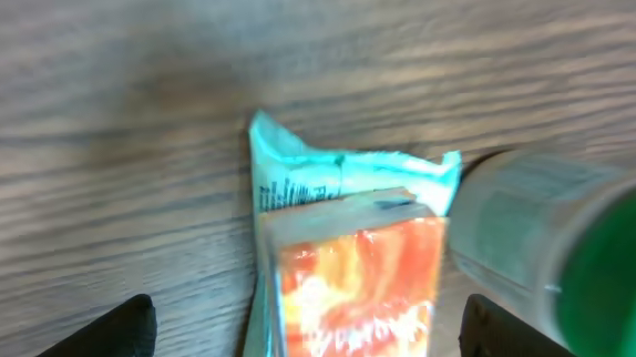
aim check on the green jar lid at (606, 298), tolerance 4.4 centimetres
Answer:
no
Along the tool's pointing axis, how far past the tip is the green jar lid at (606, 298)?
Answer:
0.9 centimetres
